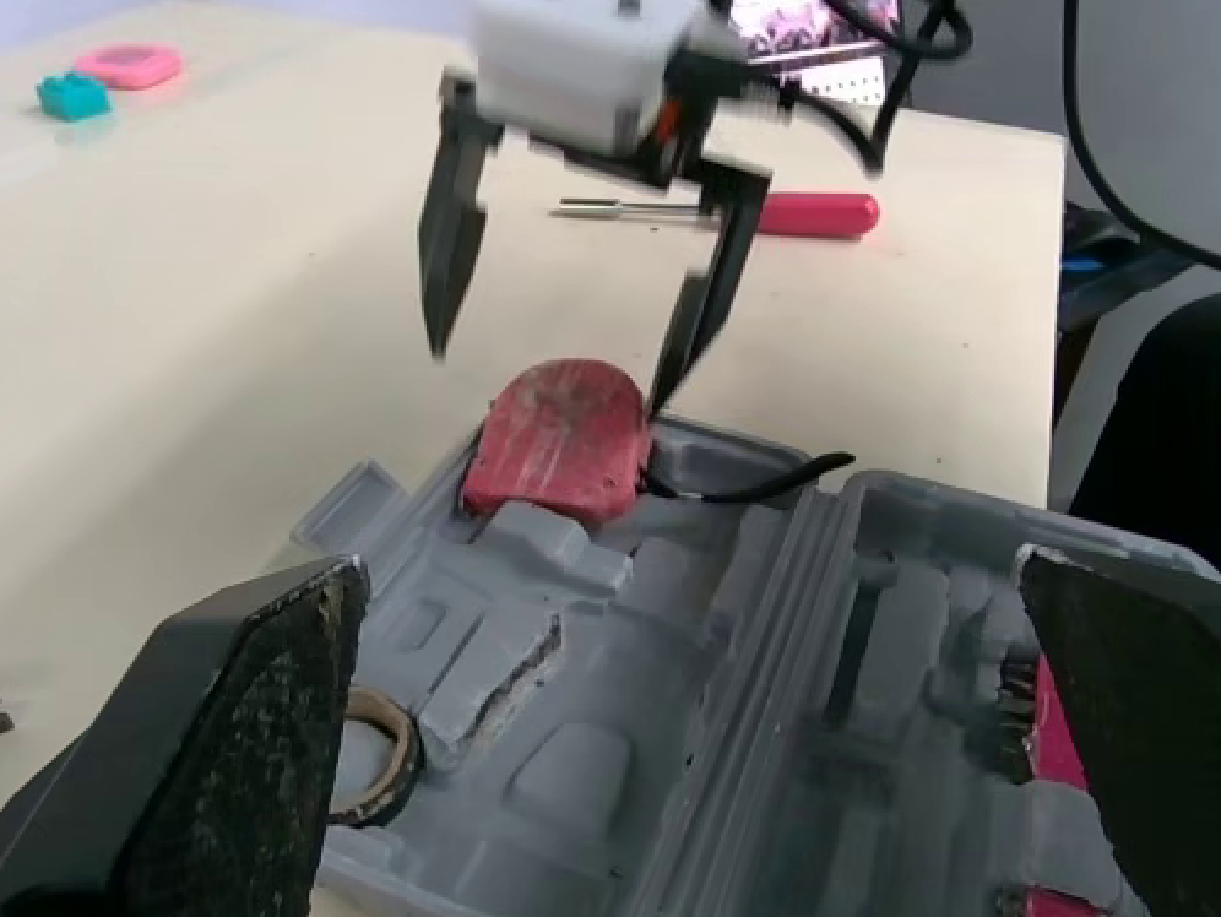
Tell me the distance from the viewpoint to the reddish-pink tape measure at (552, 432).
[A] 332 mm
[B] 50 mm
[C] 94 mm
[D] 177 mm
A
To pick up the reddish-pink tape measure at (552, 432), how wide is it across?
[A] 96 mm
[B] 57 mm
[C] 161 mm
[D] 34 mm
B
